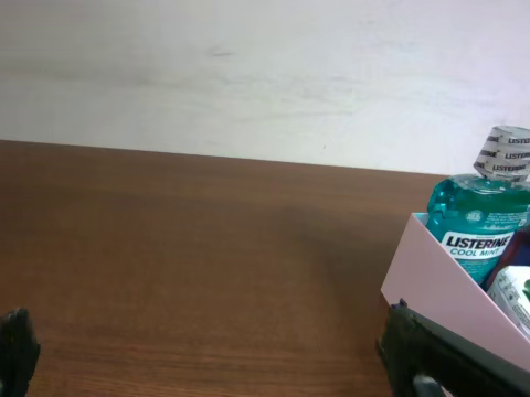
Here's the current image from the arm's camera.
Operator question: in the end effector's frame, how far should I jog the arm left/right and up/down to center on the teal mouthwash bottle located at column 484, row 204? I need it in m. right: 0.202 m / down: 0.047 m
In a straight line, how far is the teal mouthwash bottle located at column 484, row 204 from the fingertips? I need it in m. 0.265 m
